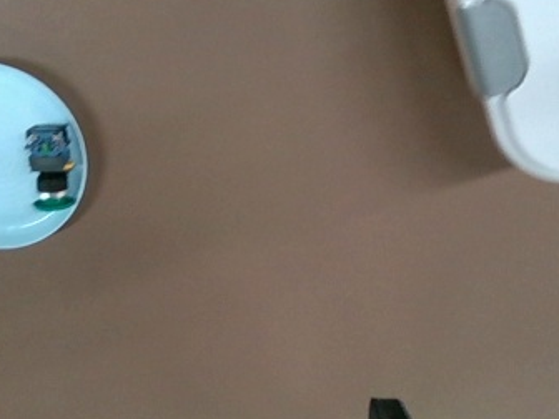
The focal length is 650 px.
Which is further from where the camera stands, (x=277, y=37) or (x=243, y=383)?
(x=243, y=383)

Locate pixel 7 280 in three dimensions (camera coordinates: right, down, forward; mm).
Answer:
(-283, 74, 653)

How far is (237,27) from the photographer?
1.875ft

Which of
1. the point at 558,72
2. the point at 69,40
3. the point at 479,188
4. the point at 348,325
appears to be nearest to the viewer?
the point at 558,72

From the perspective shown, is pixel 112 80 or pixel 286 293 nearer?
pixel 112 80

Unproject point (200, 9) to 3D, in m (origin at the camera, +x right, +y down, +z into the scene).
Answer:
(-0.071, -0.180, 0.564)

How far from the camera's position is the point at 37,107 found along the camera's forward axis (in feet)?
1.919

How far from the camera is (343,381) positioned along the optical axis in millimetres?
716

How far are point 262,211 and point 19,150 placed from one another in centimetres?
24.3

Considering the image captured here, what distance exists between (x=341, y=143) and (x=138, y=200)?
205 mm

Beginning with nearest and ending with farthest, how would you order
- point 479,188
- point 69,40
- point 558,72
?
point 558,72
point 69,40
point 479,188

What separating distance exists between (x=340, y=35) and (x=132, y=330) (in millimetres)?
368

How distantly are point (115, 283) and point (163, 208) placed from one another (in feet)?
0.324

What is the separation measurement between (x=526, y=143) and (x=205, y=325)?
0.372 meters

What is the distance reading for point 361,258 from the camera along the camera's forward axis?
26.09 inches

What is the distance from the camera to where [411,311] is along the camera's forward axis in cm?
68.8

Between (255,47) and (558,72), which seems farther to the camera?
(255,47)

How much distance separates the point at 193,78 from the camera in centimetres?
58.7

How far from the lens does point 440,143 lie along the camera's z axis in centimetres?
62.3

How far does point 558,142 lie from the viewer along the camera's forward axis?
462 mm

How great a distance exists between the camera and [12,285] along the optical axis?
2.150ft

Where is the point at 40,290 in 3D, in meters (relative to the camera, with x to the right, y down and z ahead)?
(-0.249, 0.084, 0.658)

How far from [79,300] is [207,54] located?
29.0cm
